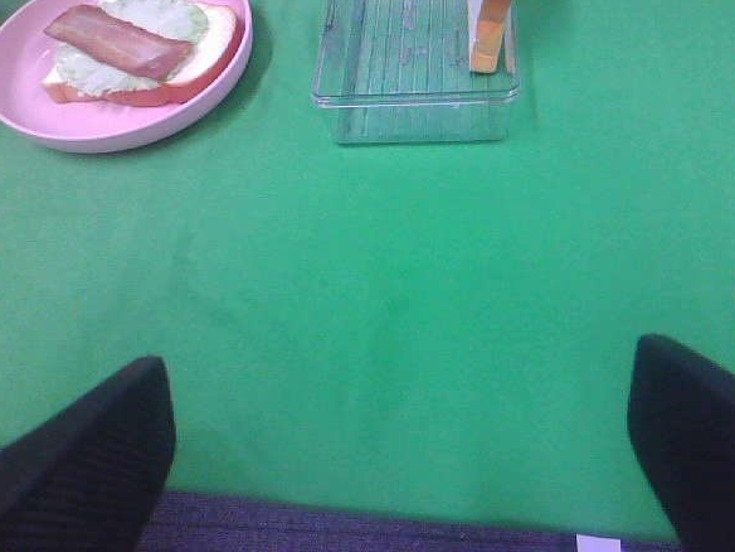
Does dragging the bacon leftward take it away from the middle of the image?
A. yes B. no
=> A
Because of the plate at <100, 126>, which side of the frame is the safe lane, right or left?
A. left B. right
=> B
